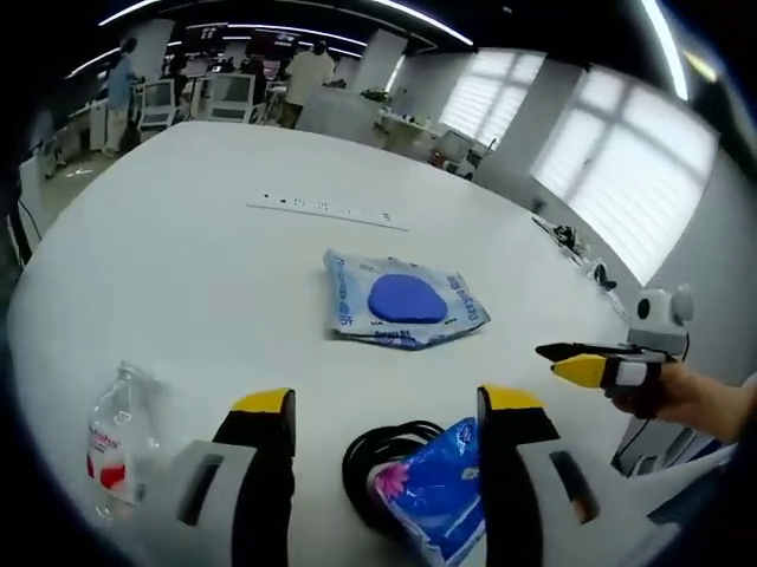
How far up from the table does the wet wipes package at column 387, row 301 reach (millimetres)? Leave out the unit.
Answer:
26
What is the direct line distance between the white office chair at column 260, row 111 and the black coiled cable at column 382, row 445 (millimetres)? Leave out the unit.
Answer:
2907
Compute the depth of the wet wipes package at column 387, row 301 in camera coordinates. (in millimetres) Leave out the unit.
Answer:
289
